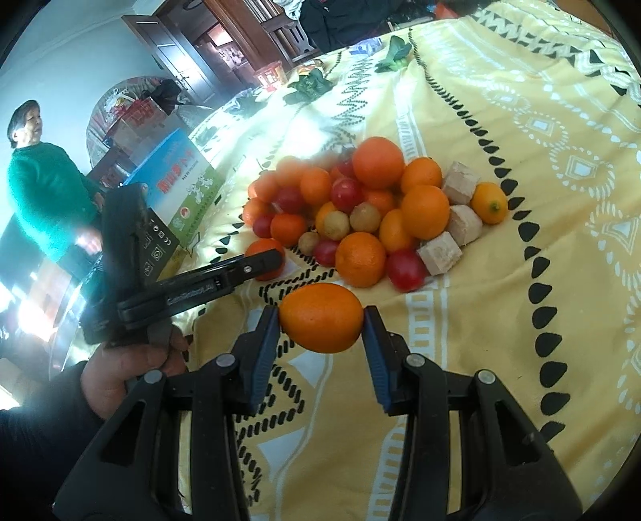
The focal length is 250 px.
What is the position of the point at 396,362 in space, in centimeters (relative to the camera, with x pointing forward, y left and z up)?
(7.6, -2.7, -3.7)

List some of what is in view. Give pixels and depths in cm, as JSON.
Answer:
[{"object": "kumquat", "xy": [489, 202], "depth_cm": 14.3}]

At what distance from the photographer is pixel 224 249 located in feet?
0.937

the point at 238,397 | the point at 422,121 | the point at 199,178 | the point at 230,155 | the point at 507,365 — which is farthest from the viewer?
the point at 230,155

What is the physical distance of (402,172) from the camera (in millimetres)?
184

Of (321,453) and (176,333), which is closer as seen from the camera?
(321,453)

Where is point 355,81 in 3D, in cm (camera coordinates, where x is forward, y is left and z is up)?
(49.9, -9.6, 43.8)

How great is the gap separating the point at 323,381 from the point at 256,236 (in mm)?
191

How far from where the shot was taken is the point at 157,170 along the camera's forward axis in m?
0.319

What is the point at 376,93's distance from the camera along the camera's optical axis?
391 mm

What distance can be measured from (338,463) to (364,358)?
0.074m

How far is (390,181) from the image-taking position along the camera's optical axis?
0.617 ft

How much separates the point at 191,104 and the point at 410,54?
2086mm

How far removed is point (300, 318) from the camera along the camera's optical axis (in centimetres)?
10.8

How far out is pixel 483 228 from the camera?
159mm

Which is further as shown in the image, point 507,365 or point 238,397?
point 507,365

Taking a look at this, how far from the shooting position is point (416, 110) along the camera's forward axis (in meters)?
0.290

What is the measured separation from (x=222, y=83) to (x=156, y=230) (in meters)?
2.710
